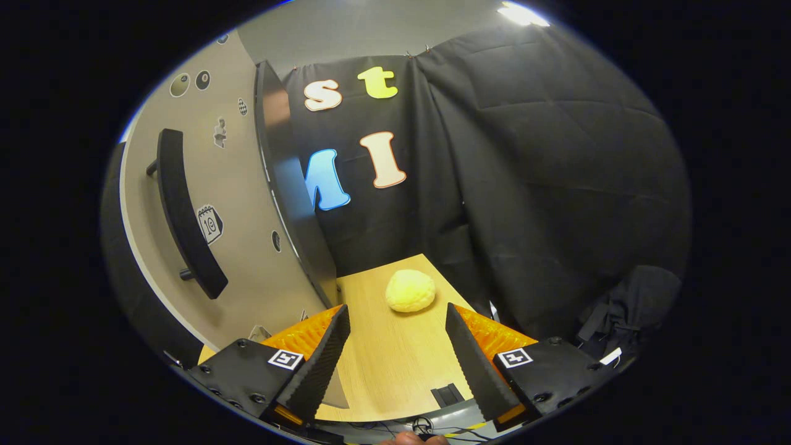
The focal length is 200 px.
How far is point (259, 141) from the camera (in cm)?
27.7
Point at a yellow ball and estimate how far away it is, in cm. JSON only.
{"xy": [410, 291], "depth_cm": 55.8}
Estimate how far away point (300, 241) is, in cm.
37.9
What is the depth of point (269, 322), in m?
0.186
